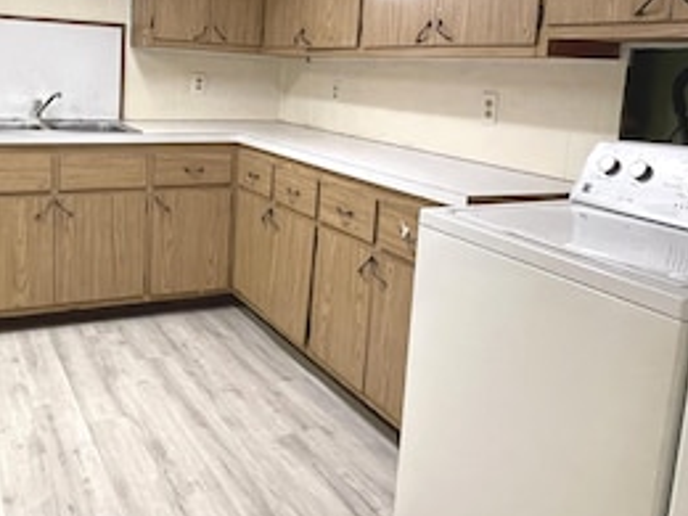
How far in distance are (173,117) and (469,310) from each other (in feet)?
8.72

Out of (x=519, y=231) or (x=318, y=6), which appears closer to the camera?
(x=519, y=231)

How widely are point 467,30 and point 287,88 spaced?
1.90 m

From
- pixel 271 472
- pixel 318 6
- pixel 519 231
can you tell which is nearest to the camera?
pixel 519 231

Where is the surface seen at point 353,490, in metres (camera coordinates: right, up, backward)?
(0.00, -0.70, -2.26)

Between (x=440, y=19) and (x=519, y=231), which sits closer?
(x=519, y=231)

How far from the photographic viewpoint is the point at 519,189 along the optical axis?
2396 mm

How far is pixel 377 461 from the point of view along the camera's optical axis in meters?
2.44

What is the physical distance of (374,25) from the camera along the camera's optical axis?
2912 millimetres

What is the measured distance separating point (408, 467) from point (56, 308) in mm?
1947

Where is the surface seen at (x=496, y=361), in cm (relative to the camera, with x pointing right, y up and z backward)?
(33, -22, -167)

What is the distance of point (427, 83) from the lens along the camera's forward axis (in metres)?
3.11

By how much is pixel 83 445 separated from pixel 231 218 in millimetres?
1523

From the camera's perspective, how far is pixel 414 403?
1.97 metres

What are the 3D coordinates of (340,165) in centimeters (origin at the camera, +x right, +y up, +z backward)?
(-3, 37, -264)

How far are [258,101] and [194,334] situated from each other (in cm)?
160

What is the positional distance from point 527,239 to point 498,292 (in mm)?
140

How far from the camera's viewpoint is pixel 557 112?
2540 millimetres

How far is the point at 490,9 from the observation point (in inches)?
92.3

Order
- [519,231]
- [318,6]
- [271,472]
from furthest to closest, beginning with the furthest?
[318,6] > [271,472] > [519,231]

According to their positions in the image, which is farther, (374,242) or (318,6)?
(318,6)

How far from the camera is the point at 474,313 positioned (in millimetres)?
1723

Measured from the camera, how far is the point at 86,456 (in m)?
2.22
